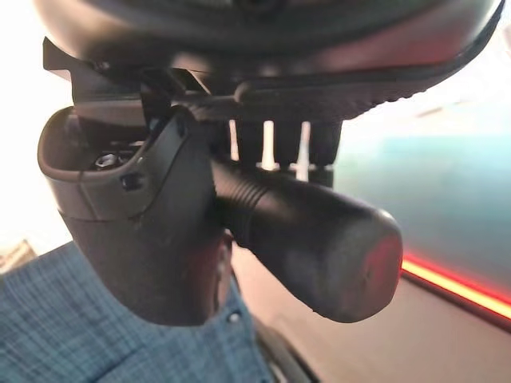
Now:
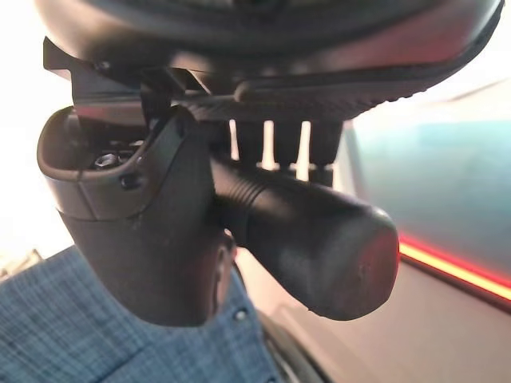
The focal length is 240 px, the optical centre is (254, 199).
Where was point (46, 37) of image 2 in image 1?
on the gripper
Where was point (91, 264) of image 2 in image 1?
on the gripper
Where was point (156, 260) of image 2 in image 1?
on the gripper
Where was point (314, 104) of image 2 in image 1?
on the gripper
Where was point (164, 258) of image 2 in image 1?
on the gripper
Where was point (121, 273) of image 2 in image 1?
on the gripper
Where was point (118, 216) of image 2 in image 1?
on the gripper
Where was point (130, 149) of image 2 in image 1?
on the gripper
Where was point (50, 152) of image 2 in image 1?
on the gripper
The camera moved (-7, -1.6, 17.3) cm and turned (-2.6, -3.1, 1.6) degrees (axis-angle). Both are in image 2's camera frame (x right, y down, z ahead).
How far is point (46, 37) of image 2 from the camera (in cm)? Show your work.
Match in image 1: it moves with the camera, so can't triangulate
Depth by eye: about 5.3 cm
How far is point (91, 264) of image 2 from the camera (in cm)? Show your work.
Match in image 1: it moves with the camera, so can't triangulate
Depth by eye: about 6.3 cm
